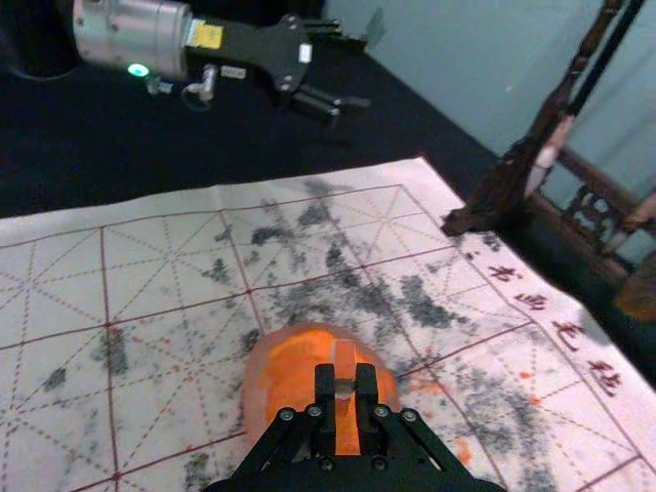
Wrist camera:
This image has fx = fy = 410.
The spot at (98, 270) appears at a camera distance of 30.4 centimeters.
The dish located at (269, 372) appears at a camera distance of 24.7 centimeters.
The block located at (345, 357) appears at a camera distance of 15.5 centimeters.
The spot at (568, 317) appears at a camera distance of 31.5 centimeters.
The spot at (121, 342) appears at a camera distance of 26.5 centimeters.
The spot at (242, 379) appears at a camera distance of 25.8 centimeters.
